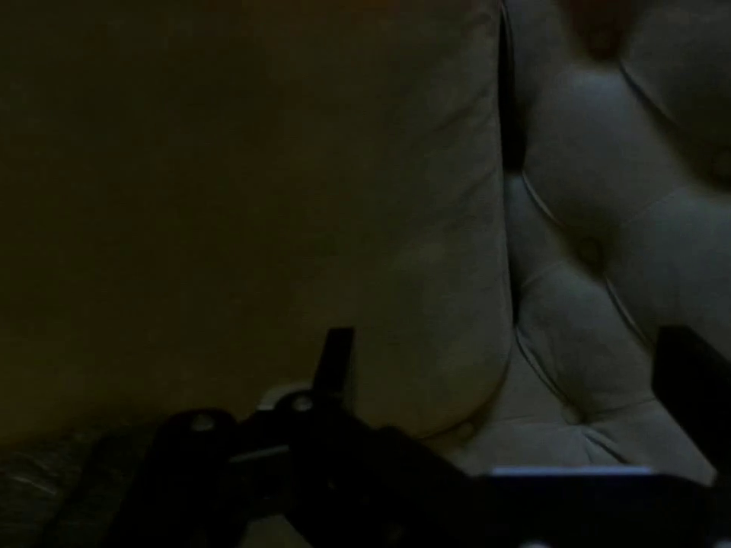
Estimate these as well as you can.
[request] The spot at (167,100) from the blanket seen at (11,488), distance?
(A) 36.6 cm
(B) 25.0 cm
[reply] (B)
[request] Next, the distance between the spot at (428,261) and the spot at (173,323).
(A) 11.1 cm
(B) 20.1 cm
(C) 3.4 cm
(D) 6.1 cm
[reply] (B)
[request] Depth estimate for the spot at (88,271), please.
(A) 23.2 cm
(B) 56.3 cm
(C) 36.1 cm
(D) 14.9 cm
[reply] (C)
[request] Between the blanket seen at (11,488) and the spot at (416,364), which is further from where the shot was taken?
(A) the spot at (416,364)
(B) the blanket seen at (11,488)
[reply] (A)
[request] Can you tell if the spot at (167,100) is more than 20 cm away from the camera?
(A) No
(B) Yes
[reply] (B)
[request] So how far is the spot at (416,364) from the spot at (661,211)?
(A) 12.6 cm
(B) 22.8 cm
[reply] (B)
